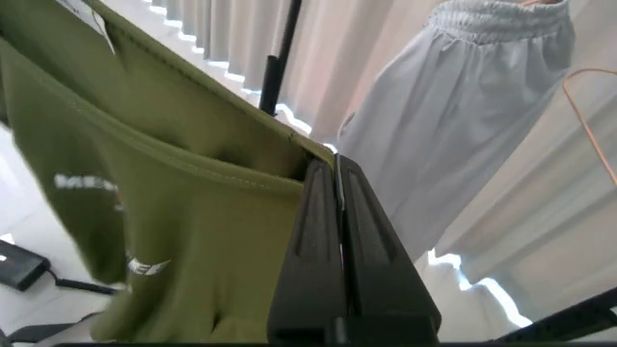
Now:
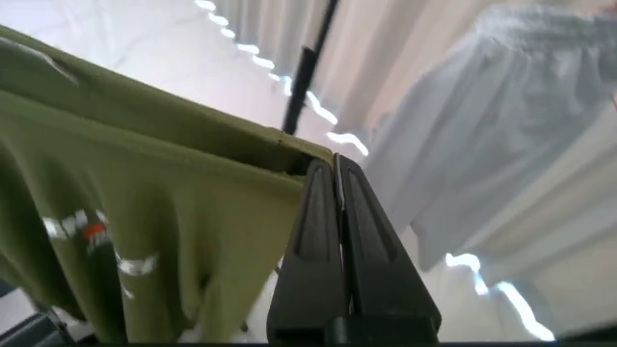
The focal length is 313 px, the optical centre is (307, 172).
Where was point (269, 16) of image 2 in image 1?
[237, 32]
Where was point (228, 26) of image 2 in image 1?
[197, 43]
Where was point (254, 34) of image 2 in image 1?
[224, 50]
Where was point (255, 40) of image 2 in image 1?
[226, 56]
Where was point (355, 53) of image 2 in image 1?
[324, 63]
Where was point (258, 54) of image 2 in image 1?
[229, 69]
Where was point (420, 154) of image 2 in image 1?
[387, 149]
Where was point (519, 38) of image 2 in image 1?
[469, 30]
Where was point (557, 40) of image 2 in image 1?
[504, 31]
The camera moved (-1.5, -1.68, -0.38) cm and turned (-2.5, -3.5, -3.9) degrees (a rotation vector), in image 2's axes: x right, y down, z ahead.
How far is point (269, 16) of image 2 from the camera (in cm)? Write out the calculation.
Same point in image 1: (237, 32)
Lens distortion: small
Without the rotation = (237, 32) rotated by (2.5, 3.5, 3.9) degrees = (266, 13)
Parallax in x = 266 - 269 = -3 px, too small to triangulate
Depth ≈ 170.7 cm
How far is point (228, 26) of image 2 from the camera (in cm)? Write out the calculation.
Same point in image 1: (197, 43)
Lens distortion: small
Without the rotation = (197, 43) rotated by (2.5, 3.5, 3.9) degrees = (226, 23)
Parallax in y = 23 - 26 = -3 px, too small to triangulate
Depth ≈ 199.7 cm
